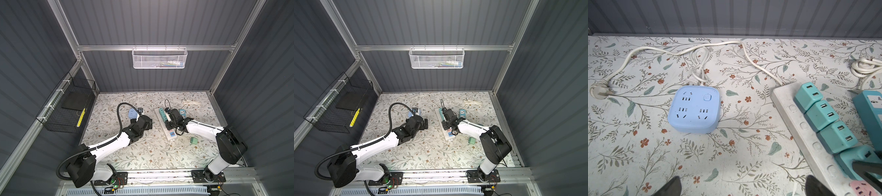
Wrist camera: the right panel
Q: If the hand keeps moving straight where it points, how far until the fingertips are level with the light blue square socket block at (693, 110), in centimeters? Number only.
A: 17.1
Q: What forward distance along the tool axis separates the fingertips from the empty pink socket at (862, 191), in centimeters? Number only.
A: 6.6
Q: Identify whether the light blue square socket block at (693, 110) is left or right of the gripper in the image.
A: left
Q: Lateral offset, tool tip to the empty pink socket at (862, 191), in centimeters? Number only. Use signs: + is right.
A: 19.9
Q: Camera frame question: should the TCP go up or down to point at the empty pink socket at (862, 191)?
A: down
